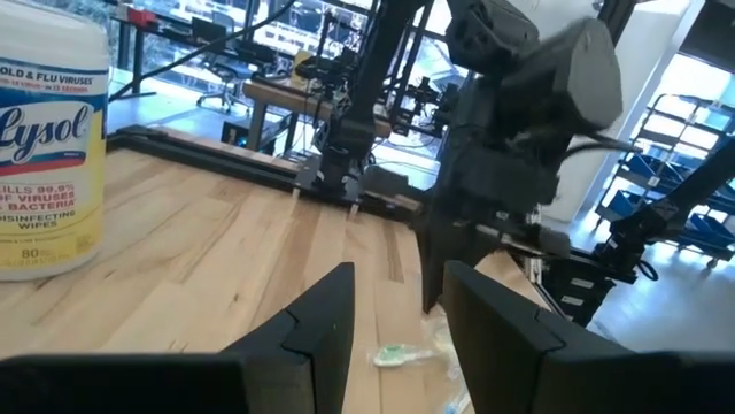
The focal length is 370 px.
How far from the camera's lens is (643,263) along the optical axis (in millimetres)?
756

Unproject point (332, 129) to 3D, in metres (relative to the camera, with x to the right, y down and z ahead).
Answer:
(-0.063, -0.136, 0.623)

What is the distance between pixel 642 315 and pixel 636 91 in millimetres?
2317

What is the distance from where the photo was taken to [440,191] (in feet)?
0.995

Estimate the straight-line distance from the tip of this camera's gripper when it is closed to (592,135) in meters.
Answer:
0.227

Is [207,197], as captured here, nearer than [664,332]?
Yes

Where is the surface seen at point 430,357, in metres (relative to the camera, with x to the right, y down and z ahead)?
(0.060, 0.147, 0.372)

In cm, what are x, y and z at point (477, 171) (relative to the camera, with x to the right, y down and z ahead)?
(7.7, -2.8, 26.7)

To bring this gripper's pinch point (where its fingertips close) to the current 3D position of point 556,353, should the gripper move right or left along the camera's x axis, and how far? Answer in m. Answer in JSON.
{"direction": "right", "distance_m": 0.019}

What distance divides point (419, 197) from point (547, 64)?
13.4cm

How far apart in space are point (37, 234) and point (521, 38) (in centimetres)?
43.2

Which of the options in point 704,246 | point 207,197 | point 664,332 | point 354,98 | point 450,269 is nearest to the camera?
point 450,269

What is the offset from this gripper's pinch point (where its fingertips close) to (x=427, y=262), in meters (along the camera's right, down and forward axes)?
(0.038, 0.025, 0.201)

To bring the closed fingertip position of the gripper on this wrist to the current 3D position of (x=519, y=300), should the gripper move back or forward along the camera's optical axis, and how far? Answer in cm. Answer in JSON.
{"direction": "back", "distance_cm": 3.1}

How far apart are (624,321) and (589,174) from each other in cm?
190.5

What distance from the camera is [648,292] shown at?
327.2 cm

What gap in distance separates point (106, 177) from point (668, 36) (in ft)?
15.739

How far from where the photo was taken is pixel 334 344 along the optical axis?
70 mm

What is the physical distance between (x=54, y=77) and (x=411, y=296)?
400mm

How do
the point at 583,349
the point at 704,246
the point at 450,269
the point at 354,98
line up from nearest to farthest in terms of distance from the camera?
1. the point at 583,349
2. the point at 450,269
3. the point at 354,98
4. the point at 704,246

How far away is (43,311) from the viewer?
0.288 m

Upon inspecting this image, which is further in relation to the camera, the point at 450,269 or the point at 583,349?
the point at 450,269

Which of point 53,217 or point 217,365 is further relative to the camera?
point 53,217

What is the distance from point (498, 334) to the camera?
2.84 inches

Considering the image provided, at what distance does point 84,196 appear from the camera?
31.7 cm

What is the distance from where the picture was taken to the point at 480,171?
26.4 centimetres

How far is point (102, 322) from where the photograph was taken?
0.969 ft
